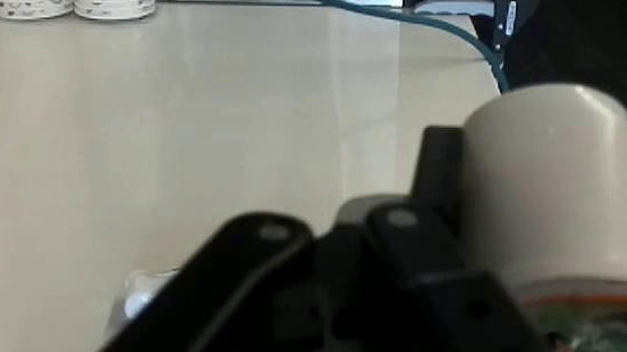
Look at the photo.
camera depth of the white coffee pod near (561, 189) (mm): 139
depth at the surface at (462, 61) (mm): 841
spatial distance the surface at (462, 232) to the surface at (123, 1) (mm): 863
